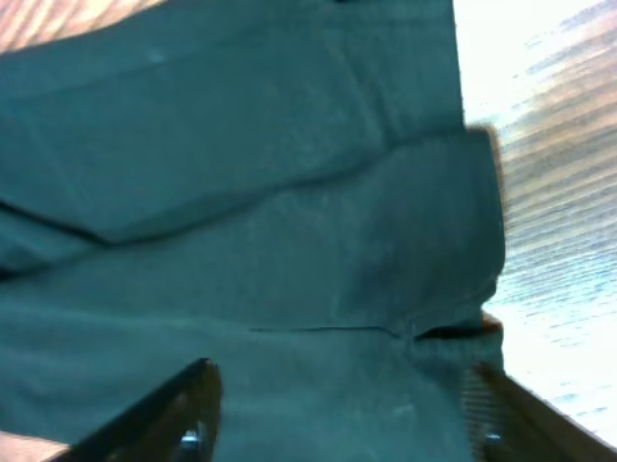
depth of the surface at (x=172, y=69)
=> About 0.20 metres from the camera.
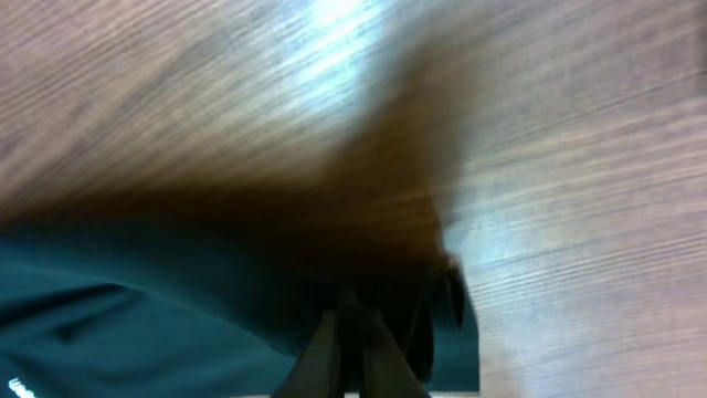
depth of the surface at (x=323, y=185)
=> About 0.22 metres from the camera.
